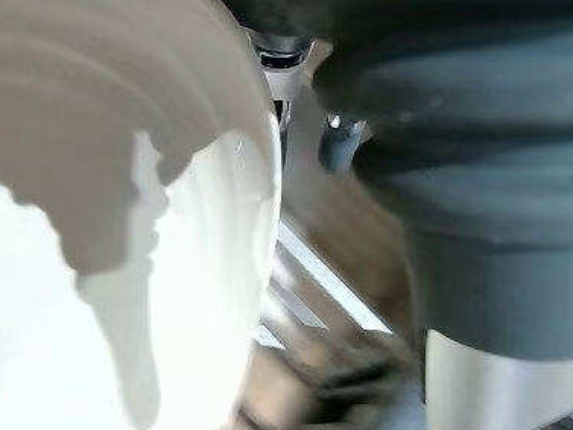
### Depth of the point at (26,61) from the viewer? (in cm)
9.1 cm.

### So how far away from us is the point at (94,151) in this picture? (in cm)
12.5 cm.

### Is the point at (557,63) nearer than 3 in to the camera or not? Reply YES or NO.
NO.

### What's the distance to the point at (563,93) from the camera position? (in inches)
3.6 in.

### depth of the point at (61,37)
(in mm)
91 mm.

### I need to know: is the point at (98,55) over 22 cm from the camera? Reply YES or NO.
NO.

